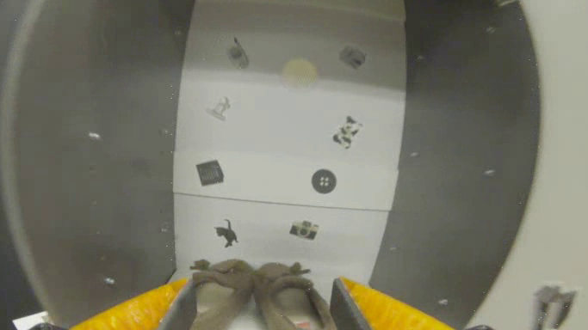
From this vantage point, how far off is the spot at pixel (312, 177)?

42.0 cm.

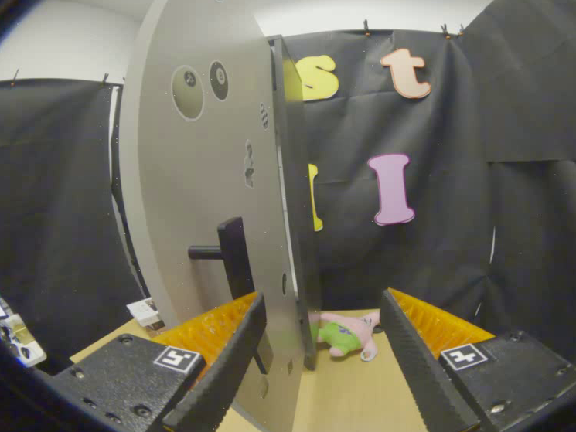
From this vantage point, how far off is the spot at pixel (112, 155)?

108.8 cm.

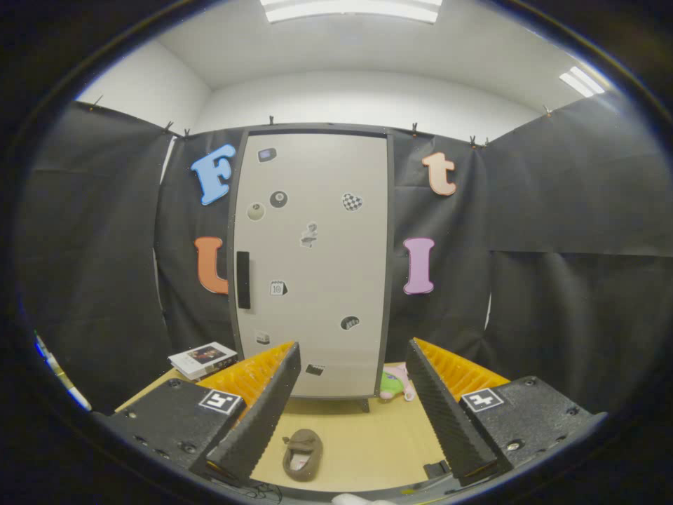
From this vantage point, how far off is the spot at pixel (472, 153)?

110.0 cm.

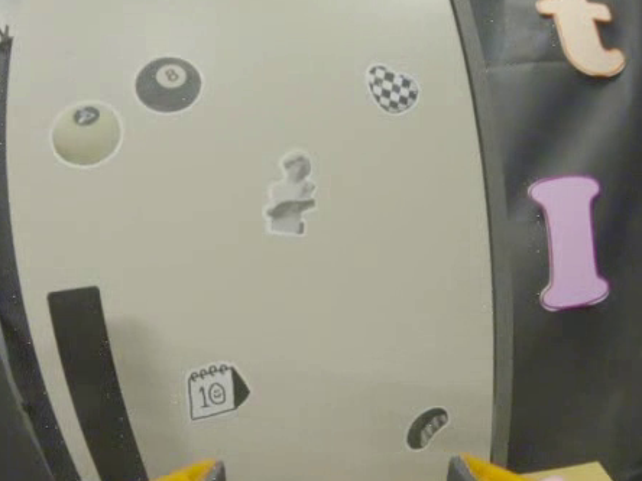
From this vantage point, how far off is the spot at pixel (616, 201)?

81.7 cm.

